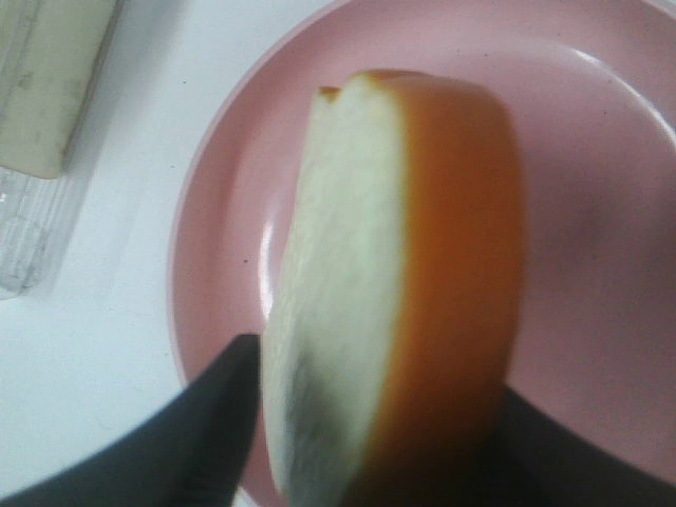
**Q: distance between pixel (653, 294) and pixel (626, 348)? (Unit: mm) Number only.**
19

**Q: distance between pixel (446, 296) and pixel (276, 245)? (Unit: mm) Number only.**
152

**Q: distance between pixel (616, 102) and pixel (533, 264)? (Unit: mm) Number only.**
61

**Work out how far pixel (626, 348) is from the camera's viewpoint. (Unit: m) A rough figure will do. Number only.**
0.17

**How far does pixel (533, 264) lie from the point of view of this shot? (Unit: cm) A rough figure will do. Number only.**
18

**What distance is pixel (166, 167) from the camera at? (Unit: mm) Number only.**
241

